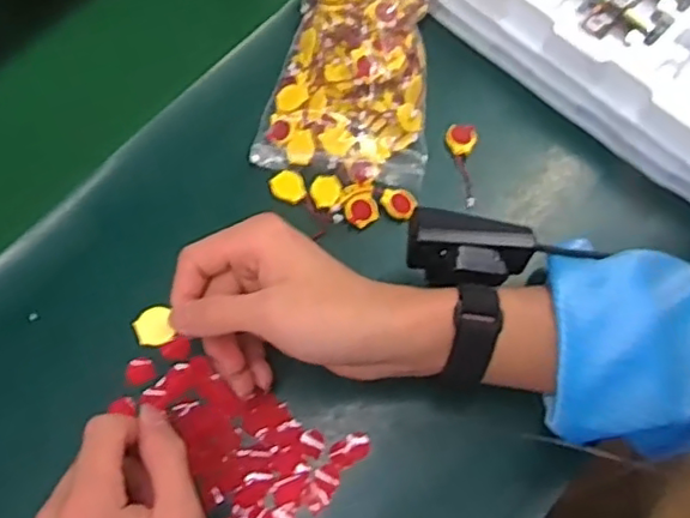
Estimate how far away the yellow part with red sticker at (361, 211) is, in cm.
46.4
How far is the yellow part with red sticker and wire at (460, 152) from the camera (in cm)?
48.1
